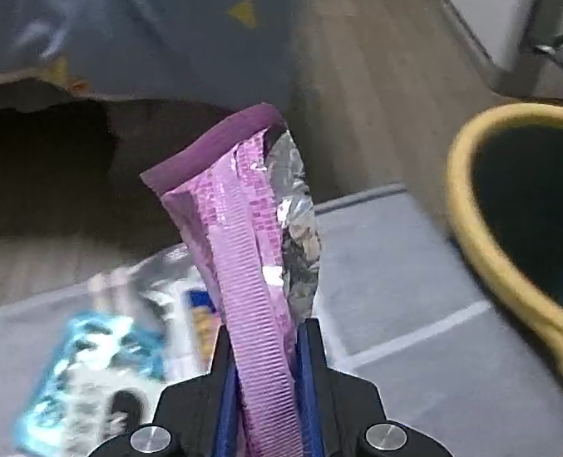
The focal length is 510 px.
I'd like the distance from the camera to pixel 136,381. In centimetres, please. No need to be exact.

25 centimetres

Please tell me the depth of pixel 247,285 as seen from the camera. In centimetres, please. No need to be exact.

11 centimetres

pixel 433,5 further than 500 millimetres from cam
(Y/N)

Y

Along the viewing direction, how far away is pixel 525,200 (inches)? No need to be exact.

18 inches

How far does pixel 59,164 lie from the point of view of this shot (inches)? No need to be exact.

28 inches

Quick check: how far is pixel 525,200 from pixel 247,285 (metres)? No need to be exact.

0.44 metres

